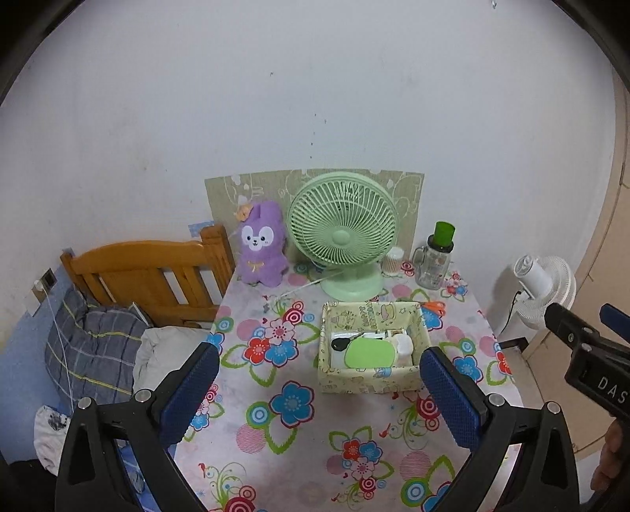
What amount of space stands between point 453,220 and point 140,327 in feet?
3.966

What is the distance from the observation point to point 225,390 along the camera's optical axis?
42.6 centimetres

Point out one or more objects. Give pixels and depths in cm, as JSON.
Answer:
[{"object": "cotton-swab jar", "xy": [394, 261], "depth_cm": 64.9}, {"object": "floral table", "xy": [291, 433], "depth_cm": 36.0}, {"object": "green cup", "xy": [443, 234], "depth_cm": 53.0}, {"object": "pale yellow patterned box", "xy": [368, 379], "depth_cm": 36.4}, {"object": "green desk fan", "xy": [341, 232], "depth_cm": 43.9}, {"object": "purple plush toy", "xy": [262, 244], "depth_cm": 60.8}]

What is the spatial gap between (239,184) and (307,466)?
65.9cm

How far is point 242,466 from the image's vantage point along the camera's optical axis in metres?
0.304

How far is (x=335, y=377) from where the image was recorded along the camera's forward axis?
361 millimetres

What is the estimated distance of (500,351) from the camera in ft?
1.463

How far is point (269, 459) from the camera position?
31.9cm

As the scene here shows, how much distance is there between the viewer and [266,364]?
477 millimetres

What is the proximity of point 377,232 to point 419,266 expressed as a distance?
272mm

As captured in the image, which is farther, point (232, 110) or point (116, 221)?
point (116, 221)

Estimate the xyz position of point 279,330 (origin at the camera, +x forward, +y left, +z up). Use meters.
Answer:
(0.548, 0.089, -0.127)

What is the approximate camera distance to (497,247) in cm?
70.5

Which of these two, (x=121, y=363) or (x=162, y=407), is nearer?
(x=162, y=407)

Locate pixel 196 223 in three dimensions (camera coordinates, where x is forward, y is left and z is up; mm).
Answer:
(664, 370, 161)

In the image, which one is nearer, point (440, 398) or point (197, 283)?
point (440, 398)

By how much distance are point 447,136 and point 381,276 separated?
1.445 feet

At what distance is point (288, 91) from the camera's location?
44.2 centimetres
